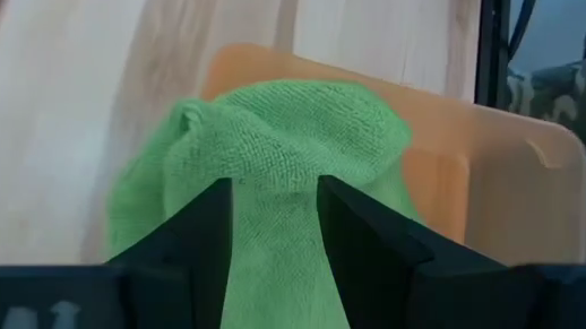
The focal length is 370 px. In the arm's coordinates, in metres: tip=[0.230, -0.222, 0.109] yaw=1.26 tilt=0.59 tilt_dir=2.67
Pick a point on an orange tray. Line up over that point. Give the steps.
Orange tray: at (487, 176)
Spot straight below the gripper: (257, 198)
Error right in the image ≈ 0.152 m
Error up in the image ≈ 0.016 m
Image right, in the arm's axes = (cos(yaw), sin(yaw)) = (cos(1.26), sin(1.26)) = (0.306, 0.952)
Image up, in the arm's axes = (-sin(yaw), cos(yaw)) = (-0.952, 0.306)
Move = error right * image right + error up * image up = 0.152 * (0.306, 0.952) + 0.016 * (-0.952, 0.306) = (0.031, 0.150) m
New position = tip + move = (0.230, -0.222) + (0.031, 0.150) = (0.261, -0.072) m
Distance to move = sqrt(0.031^2 + 0.150^2) = 0.153 m
Lined up before the move (within 0.02 m)? 0.153 >= 0.02, so no
